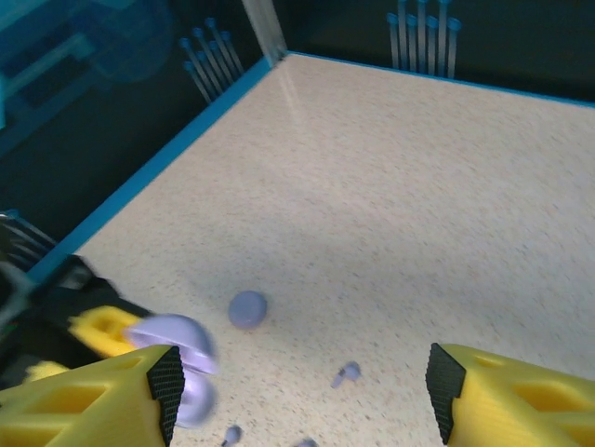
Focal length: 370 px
Question: Report the depth value at the held case at [177, 333].
1) 385 mm
2) 250 mm
3) 163 mm
4) 106 mm
Answer: 3

Question: Could you tell me how far apart the held case at [177, 333] and the spot at [12, 251] really are?
1) 469 mm
2) 233 mm
3) 331 mm
4) 666 mm
Answer: 4

Question: Of the spot at [549, 165] and the spot at [12, 251], which has the smaller depth?
1) the spot at [549, 165]
2) the spot at [12, 251]
Answer: 1

Question: If I'm looking through this camera, how far away is the spot at [85, 51]?
1) 972 mm
2) 381 mm
3) 609 mm
Answer: 3

Question: distance camera the spot at [394, 379]
1) 626 mm
2) 378 mm
Answer: 2

Question: Tell me whether the spot at [467, 329] is closer to the camera than the spot at [558, 73].
1) No
2) Yes
Answer: 2

Question: How far does the spot at [501, 98] lie from the point of view of this shot?
1) 386 mm
2) 564 mm
Answer: 2

